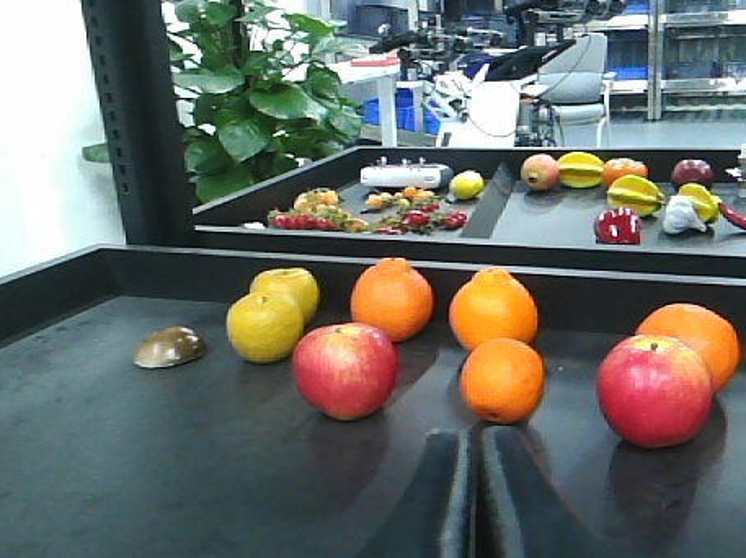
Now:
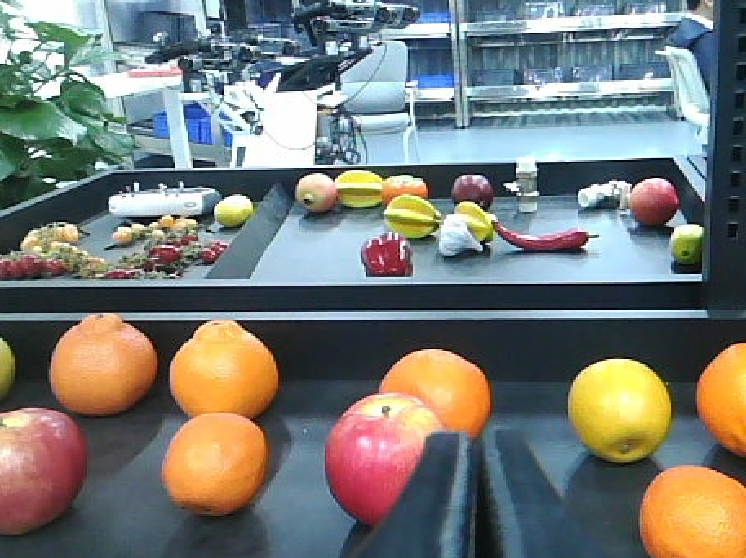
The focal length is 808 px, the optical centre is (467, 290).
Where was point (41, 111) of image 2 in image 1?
[291, 93]
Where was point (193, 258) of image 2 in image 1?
[437, 224]
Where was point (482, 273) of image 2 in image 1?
[710, 249]
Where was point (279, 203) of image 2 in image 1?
[506, 180]
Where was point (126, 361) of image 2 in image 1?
[413, 298]
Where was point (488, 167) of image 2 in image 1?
[710, 153]
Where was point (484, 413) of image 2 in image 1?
[734, 363]
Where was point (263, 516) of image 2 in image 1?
[538, 428]
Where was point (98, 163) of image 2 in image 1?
[331, 142]
